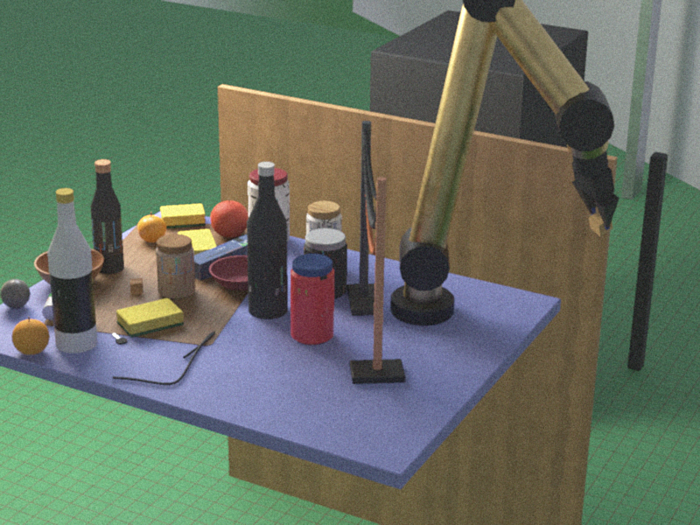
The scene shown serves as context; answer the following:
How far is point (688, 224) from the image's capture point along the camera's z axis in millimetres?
5314

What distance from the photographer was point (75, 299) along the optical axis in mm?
2518

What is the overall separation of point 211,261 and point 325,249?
0.865 ft

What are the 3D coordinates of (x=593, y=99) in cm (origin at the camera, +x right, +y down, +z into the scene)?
(41.1, -27.5, 237.7)

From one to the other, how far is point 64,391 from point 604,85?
2.959m

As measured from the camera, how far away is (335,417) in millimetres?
2369

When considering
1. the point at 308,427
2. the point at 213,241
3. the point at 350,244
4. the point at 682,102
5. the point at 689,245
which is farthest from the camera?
the point at 682,102

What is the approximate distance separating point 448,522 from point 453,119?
4.214 feet

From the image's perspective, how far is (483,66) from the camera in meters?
2.487

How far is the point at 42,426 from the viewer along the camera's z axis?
12.984 feet

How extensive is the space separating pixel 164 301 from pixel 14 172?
10.540ft

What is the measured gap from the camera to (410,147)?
3.102 meters

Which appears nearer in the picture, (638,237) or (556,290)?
(556,290)

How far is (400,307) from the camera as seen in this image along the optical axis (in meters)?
2.676

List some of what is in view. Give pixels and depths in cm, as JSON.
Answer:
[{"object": "sponge", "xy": [183, 216], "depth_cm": 306.7}, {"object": "ball", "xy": [15, 293], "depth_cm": 268.7}]

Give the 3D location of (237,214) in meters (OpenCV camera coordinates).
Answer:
(-0.239, -0.101, 2.993)

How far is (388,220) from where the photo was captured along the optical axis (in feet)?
10.501

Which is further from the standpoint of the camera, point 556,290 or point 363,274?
point 556,290
